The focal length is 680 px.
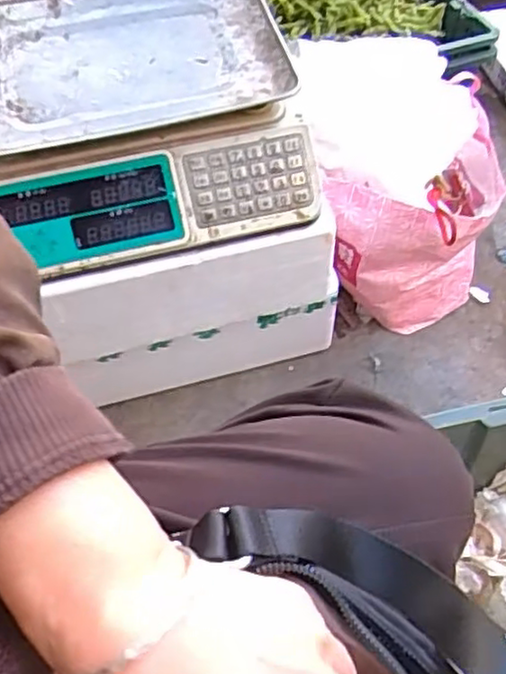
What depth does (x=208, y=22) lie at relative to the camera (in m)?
0.737

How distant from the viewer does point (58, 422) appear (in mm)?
242

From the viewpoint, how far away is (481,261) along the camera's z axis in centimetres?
103.0

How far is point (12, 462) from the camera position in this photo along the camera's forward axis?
0.753 feet

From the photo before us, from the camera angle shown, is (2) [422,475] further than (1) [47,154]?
No

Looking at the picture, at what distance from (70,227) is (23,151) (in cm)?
8.1

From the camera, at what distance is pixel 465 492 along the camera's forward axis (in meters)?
0.371

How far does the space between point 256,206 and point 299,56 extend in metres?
0.281

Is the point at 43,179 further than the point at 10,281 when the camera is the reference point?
Yes

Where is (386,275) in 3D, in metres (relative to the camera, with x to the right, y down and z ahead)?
(0.172, -0.079, 0.871)

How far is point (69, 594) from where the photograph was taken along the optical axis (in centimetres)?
22.2

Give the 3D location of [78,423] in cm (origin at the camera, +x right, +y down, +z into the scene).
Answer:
(-6.2, 3.1, 24.8)

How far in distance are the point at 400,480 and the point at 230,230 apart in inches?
15.17

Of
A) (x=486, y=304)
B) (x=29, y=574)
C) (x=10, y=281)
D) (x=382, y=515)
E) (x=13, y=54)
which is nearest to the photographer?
(x=29, y=574)

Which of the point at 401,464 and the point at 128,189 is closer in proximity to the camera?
the point at 401,464

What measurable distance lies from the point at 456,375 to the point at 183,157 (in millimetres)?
484

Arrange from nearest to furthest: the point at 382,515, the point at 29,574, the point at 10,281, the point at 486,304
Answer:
1. the point at 29,574
2. the point at 10,281
3. the point at 382,515
4. the point at 486,304

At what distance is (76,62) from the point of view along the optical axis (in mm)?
706

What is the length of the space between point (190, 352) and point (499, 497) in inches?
15.52

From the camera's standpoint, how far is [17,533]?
0.741ft

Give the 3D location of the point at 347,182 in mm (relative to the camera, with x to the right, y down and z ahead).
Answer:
(114, -185, 814)

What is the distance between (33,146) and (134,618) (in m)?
0.506

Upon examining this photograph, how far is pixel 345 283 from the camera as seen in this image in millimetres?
910
